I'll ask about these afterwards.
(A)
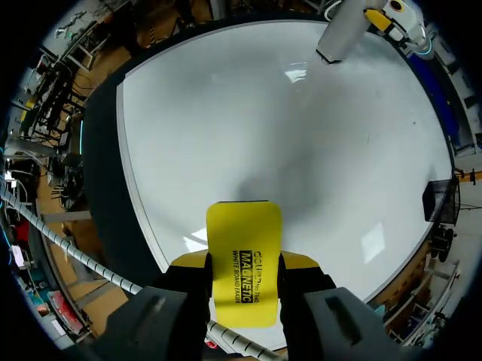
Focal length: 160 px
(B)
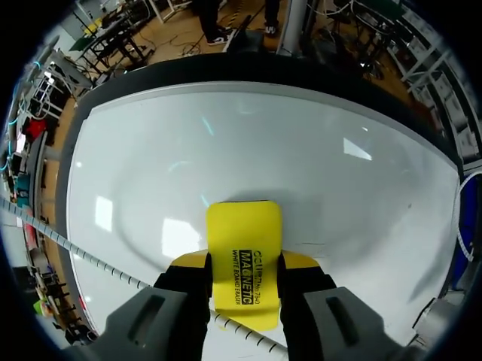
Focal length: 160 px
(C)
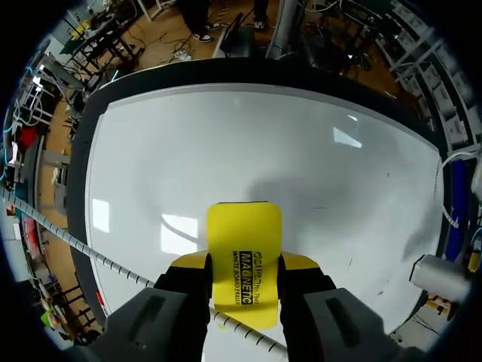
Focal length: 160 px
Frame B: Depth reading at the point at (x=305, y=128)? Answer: 13.1 cm
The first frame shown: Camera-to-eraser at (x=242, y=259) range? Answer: 9.3 cm
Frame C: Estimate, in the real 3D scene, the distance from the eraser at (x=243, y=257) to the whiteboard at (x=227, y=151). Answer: 12.7 cm
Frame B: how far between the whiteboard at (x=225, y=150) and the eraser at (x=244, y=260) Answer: 8.9 cm
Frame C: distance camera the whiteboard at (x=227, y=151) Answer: 18.3 cm
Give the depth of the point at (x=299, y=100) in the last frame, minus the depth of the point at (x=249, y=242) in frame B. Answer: 9.5 cm
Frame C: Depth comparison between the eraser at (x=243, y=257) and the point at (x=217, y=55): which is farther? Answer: the point at (x=217, y=55)
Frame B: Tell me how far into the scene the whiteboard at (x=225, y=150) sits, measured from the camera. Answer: 13.3 cm
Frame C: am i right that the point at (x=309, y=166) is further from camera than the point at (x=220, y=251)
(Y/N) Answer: Y
